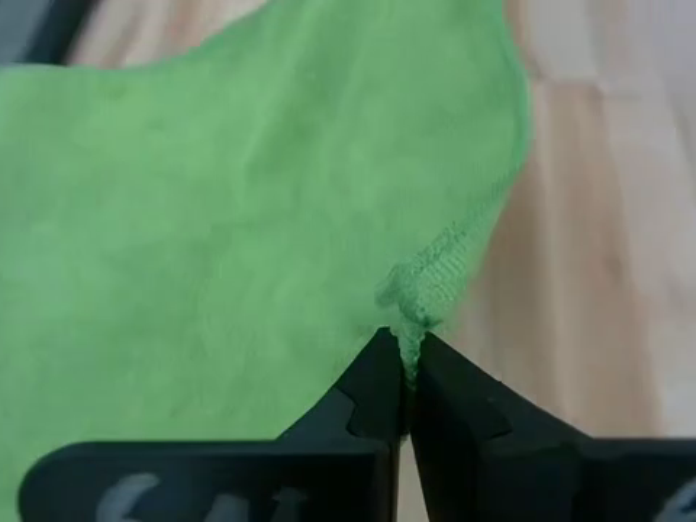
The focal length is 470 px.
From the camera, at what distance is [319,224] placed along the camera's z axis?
284mm

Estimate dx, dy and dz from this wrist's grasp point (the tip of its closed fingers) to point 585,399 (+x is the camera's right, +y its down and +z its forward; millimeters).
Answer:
(107, 49, 121)

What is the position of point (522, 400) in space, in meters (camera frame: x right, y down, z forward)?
(0.026, 0.021, 0.068)

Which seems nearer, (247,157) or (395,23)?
(247,157)

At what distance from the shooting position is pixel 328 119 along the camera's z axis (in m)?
0.318

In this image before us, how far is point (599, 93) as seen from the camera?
314mm

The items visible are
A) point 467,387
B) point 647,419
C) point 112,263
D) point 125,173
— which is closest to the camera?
point 467,387

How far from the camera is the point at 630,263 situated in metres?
0.259

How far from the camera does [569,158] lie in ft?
0.962

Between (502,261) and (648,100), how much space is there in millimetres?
159

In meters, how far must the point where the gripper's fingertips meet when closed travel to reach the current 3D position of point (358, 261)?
0.162

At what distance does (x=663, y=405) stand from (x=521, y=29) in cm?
27.3

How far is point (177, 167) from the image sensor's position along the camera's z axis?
313mm

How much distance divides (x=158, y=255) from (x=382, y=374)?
241 mm

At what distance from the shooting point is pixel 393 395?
72 mm

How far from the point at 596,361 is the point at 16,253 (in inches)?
13.61

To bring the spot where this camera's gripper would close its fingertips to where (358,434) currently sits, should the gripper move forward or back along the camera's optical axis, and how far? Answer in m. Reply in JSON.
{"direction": "back", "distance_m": 0.050}

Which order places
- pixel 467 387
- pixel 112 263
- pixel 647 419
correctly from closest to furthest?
pixel 467 387
pixel 647 419
pixel 112 263

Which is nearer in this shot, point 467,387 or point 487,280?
point 467,387

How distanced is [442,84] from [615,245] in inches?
6.11

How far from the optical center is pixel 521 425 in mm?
60

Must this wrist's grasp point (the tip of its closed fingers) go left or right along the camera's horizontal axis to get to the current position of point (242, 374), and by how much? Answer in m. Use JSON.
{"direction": "left", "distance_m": 0.068}

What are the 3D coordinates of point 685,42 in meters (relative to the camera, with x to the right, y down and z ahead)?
(0.238, -0.154, 0.325)

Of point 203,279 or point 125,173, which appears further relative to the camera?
point 125,173

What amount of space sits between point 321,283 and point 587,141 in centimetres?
19.4

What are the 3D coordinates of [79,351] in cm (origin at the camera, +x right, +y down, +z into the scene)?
(-15.3, 5.2, 26.8)

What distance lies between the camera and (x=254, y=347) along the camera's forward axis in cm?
25.8
